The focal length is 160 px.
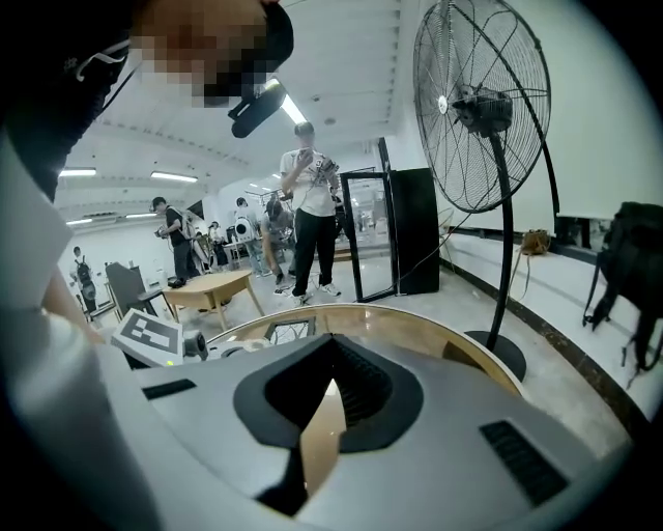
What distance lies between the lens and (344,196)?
3.613 feet

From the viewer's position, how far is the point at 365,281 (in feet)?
4.198

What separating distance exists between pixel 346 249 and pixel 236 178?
403.0 centimetres

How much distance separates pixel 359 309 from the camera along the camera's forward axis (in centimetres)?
38.9

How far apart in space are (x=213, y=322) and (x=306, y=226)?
144.2 cm

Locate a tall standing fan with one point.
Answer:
(483, 105)

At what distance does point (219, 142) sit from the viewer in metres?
2.409

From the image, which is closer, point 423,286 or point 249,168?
point 423,286

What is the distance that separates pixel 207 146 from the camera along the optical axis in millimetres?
2380

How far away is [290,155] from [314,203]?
0.528 meters

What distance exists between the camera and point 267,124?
239.0 centimetres

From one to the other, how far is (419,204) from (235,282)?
1521mm

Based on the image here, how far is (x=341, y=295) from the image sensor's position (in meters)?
1.622

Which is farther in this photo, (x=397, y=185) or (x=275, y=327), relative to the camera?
(x=397, y=185)

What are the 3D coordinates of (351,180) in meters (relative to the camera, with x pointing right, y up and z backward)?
(0.125, 0.572, -1.097)

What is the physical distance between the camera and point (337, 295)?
1616mm

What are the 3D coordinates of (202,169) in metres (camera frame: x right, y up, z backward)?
(-3.382, 2.250, -2.967)

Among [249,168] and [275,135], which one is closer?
[275,135]
